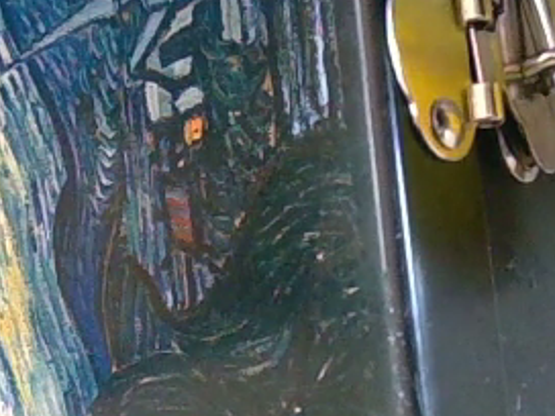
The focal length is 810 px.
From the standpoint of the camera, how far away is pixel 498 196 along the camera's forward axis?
0.273ft

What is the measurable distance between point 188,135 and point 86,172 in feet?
0.061

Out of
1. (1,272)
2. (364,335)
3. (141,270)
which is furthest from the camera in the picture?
(1,272)

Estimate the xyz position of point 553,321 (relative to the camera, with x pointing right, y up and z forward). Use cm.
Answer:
(3.2, -1.3, 8.9)

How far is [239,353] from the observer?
0.265 feet

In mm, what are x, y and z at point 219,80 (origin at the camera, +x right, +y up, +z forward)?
(-6, 13, 85)

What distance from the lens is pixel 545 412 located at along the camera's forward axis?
8.5 centimetres

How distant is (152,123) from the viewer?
92 millimetres

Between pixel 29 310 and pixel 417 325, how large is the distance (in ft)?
0.195

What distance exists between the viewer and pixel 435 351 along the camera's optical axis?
0.069 meters

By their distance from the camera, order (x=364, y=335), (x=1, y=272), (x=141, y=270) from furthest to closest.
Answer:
(x=1, y=272)
(x=141, y=270)
(x=364, y=335)

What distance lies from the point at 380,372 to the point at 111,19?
0.054 meters

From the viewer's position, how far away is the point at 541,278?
0.088 meters

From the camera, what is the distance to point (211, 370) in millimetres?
83

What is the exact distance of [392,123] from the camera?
0.237ft

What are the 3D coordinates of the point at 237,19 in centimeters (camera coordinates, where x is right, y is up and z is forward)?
(-0.4, 1.9, 8.4)

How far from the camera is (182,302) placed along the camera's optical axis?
0.087 metres

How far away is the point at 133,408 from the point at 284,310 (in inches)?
1.04

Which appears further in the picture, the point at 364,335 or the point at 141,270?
the point at 141,270

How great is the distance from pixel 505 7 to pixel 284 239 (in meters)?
0.035

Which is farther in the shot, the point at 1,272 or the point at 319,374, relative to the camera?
the point at 1,272
